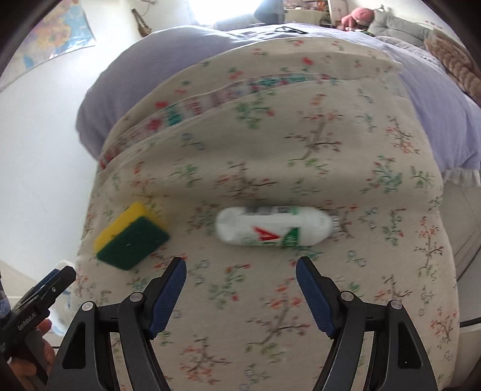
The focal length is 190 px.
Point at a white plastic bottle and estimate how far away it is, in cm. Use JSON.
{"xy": [263, 226], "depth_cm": 16.7}
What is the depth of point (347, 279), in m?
0.15
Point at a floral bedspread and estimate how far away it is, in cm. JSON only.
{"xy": [309, 121], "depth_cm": 14.6}
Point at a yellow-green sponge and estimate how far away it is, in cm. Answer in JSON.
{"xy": [137, 232], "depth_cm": 17.5}
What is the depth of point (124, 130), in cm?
16.3
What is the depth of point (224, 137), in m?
0.15
